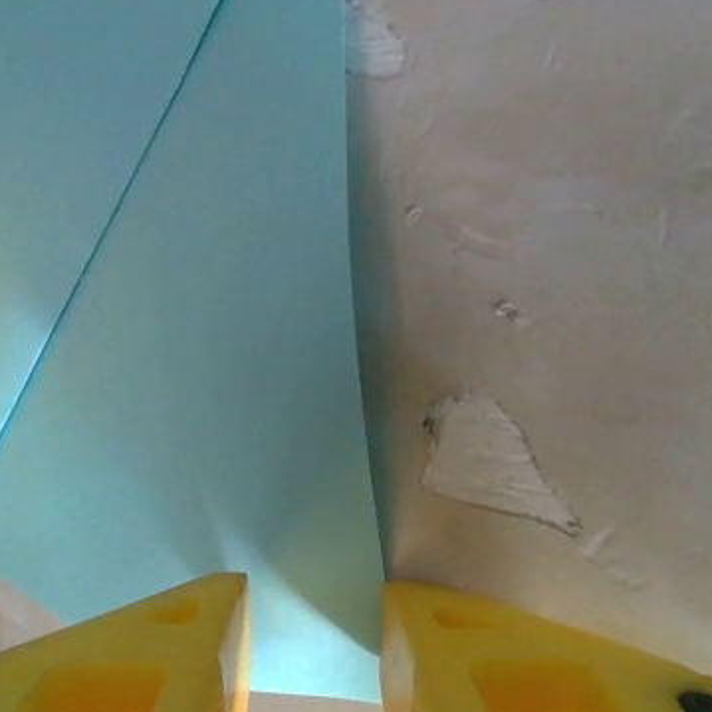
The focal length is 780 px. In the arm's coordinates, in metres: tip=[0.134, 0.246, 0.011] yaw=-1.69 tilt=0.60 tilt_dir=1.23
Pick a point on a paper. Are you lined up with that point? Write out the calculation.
Paper: pixel (183, 439)
Going straight down, the gripper lands at: (334, 596)
Gap right in the image ≈ -0.023 m
Gap up in the image ≈ 0.015 m
Image right, in the arm's axes = (cos(yaw), sin(yaw)) = (cos(-1.69), sin(-1.69)) = (-0.119, -0.993)
Image up, in the arm's axes = (-sin(yaw), cos(yaw)) = (0.993, -0.119)
Move = gap right · image right + gap up · image up = -0.023 · (-0.119, -0.993) + 0.015 · (0.993, -0.119) = (0.018, 0.021) m
Goal = tip + move = (0.134, 0.246) + (0.018, 0.021) = (0.152, 0.267) m
Distance to move = √(0.018² + 0.021²) = 0.028 m
Lined up (within 0.02 m)? 0.028 ≥ 0.02, so no
